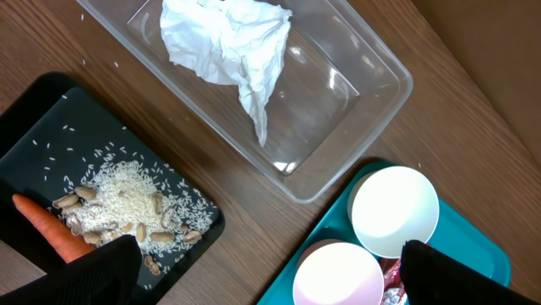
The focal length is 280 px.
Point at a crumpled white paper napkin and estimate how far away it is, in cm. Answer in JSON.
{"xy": [228, 42], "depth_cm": 33.8}
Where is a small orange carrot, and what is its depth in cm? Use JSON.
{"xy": [46, 230], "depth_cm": 32.5}
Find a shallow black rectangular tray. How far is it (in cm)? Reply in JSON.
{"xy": [51, 110], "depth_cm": 33.5}
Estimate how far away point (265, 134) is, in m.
0.36
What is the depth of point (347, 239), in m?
0.40
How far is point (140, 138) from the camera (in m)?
0.35
